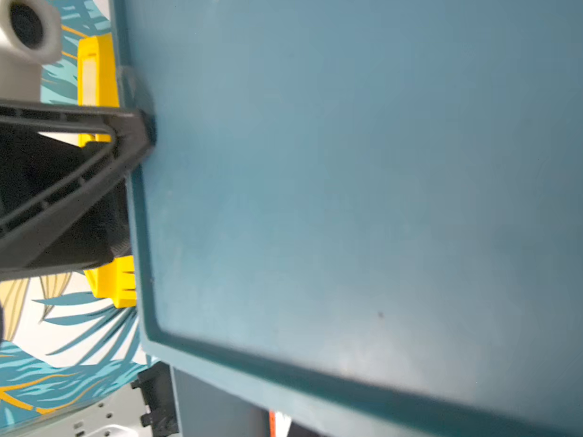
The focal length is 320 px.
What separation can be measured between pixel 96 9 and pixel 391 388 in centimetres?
66.9

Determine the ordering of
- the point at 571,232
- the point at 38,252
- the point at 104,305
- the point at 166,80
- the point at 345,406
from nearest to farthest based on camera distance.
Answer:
the point at 571,232 < the point at 345,406 < the point at 166,80 < the point at 38,252 < the point at 104,305

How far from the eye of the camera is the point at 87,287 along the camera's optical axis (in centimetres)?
64.9

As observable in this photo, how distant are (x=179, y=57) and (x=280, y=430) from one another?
176 millimetres

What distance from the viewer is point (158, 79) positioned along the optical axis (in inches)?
5.10

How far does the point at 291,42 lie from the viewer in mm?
67

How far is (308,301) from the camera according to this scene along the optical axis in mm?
66

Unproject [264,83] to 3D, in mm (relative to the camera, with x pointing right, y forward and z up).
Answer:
(-6, 75, 29)

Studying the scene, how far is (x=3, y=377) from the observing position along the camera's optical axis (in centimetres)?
60.8

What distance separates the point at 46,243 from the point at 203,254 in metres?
0.09

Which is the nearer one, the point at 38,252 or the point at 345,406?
the point at 345,406

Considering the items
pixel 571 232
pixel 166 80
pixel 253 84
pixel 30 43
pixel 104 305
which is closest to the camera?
pixel 571 232

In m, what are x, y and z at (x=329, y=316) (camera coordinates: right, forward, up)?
(0.008, 0.062, -0.018)

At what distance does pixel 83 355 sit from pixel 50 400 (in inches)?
3.81

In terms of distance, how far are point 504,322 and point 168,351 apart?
110mm

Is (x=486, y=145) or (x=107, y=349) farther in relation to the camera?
(x=107, y=349)

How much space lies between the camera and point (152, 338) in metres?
0.13

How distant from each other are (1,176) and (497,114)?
0.17 metres

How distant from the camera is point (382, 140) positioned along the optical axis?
0.166ft

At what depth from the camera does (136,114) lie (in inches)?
5.28

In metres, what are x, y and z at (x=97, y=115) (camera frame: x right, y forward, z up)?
(-0.078, 0.137, 0.039)

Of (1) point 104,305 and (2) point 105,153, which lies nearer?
(2) point 105,153

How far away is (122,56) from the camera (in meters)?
0.15
